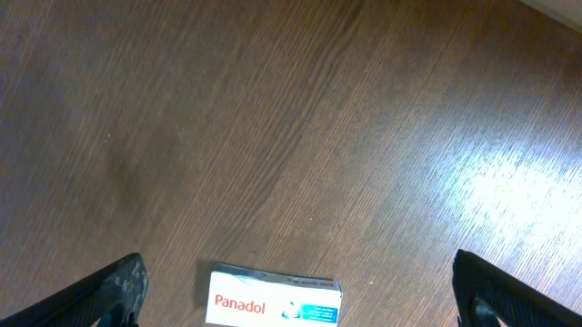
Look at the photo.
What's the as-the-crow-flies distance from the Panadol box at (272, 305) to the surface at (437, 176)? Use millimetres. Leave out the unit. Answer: 197
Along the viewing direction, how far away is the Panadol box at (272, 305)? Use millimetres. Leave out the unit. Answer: 266
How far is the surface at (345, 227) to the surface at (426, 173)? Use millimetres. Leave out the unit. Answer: 95
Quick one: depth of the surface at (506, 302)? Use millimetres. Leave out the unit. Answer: 68
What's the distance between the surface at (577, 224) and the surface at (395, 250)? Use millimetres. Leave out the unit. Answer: 174
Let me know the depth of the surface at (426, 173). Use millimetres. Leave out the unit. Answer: 284
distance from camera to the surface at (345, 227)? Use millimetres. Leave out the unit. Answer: 291
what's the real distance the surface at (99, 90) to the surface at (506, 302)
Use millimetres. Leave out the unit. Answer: 346
